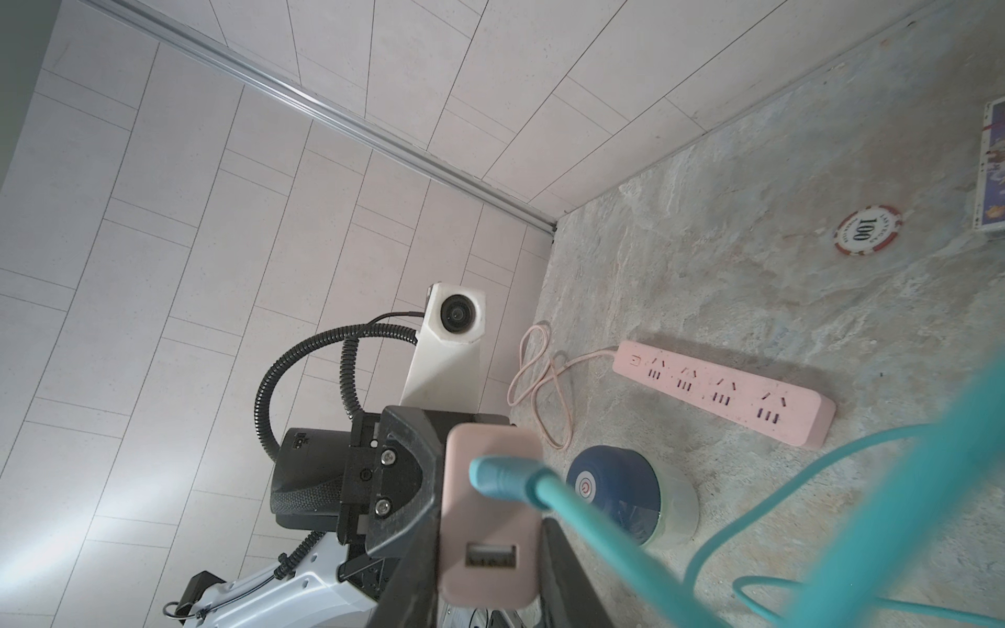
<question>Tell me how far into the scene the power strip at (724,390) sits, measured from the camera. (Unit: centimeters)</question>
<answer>34.0 centimeters, roughly.</answer>
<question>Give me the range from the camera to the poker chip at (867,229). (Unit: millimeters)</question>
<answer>Close to 295 millimeters.</answer>
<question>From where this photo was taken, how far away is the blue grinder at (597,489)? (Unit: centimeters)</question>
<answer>The blue grinder at (597,489) sits about 33.7 centimeters away.</answer>
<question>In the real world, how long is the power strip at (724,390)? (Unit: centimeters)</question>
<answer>About 23.7 centimeters.</answer>
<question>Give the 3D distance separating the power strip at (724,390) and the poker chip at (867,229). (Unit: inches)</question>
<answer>They're about 6.6 inches apart.</answer>
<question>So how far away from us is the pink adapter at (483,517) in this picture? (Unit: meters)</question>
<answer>It's 0.085 meters away.</answer>
